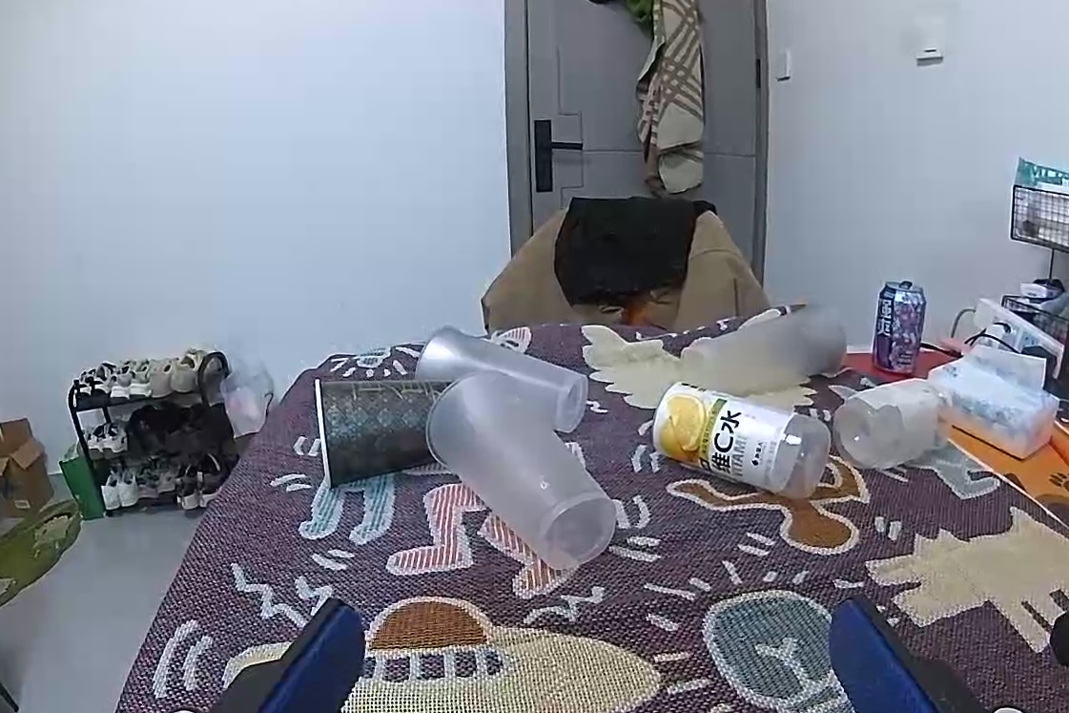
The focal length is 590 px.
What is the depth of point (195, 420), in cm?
161.6
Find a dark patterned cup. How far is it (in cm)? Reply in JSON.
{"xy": [371, 429], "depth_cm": 42.7}
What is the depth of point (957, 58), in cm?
89.3
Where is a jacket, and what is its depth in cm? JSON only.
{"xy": [628, 266], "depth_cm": 114.5}
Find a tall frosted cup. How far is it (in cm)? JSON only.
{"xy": [771, 352], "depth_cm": 61.6}
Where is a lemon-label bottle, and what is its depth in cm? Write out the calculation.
Position in the image: (738, 438)
Endpoints: (654, 415), (826, 465)
Size in the image = √((826 - 654)² + (465 - 415)²) = 179 px
Physical size ≈ 13.8 cm
Distance = focal length × physical size / size in the image = 590 × 13.8 / 179 = 45.5 cm
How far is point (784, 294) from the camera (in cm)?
190.0
